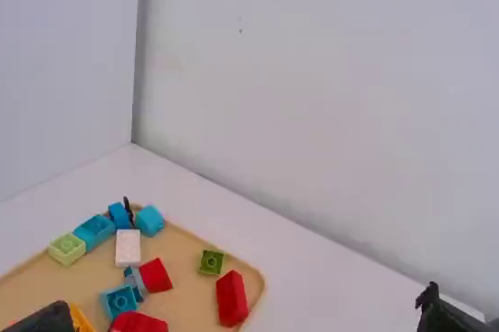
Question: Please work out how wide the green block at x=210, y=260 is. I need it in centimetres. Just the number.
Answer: 3.2

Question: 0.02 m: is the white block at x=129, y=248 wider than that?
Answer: yes

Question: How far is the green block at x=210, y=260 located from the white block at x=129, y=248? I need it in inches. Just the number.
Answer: 4.5

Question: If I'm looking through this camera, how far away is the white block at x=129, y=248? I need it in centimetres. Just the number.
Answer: 48.7

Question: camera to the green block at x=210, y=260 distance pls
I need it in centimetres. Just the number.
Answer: 49.8

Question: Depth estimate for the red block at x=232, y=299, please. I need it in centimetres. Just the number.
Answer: 43.6

